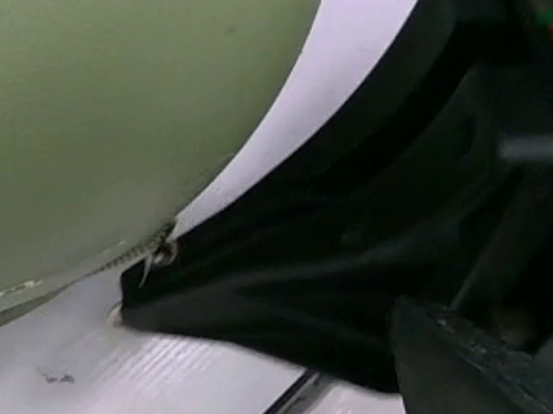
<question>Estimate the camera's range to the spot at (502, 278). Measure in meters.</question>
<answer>approximately 0.16 m</answer>
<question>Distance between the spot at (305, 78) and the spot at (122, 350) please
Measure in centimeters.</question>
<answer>approximately 15 cm</answer>
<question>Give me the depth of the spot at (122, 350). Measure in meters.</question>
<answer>approximately 0.29 m</answer>
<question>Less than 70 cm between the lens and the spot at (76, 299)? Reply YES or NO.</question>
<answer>YES</answer>
